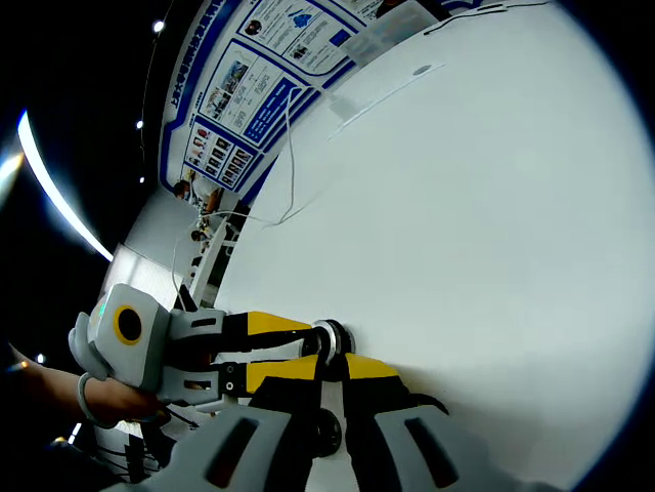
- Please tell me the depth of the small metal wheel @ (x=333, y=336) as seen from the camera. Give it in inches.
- 5.1 inches.
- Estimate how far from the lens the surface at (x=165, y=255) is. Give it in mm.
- 3349 millimetres.
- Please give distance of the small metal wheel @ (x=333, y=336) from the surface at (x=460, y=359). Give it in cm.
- 7.7 centimetres.
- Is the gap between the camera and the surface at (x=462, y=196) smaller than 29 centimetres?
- Yes.
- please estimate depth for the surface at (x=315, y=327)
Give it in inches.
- 5.6 inches.
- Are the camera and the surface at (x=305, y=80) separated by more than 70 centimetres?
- Yes.
